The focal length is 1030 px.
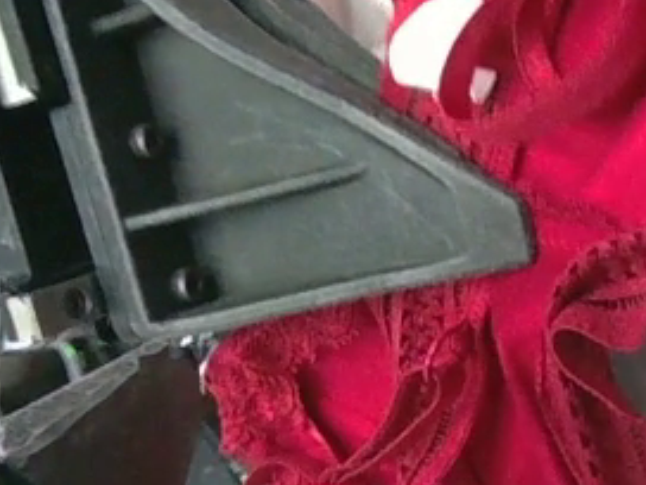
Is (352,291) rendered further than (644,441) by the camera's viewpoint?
Yes

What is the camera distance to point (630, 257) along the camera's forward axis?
16.3cm

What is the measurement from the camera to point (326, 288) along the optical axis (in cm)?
20.0

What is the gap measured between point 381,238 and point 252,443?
7.8 centimetres

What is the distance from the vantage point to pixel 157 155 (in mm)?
213

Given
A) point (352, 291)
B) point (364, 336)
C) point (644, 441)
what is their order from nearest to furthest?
point (644, 441) → point (352, 291) → point (364, 336)

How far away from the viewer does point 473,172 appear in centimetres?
18.3

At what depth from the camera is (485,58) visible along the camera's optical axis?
183 mm

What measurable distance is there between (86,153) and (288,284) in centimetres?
4.5

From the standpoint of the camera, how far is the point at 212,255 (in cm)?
21.5

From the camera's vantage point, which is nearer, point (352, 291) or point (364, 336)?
point (352, 291)

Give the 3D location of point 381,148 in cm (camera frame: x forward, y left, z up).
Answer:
(19.0, -1.1, 1.7)

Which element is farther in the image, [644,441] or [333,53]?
[333,53]

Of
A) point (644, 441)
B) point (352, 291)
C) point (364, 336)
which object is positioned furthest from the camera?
point (364, 336)

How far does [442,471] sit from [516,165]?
0.063 meters

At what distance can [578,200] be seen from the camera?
18.2 centimetres

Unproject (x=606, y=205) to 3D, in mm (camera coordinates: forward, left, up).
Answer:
(176, -50, 7)

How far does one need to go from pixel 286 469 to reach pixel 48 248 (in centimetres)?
7.4

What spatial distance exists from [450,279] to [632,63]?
0.051 meters

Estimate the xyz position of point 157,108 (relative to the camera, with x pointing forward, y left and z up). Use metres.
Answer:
(0.213, 0.031, 0.027)

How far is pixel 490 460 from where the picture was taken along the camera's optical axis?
0.667 ft

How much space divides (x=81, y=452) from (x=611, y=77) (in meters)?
0.107

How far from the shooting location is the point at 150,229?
21.0cm
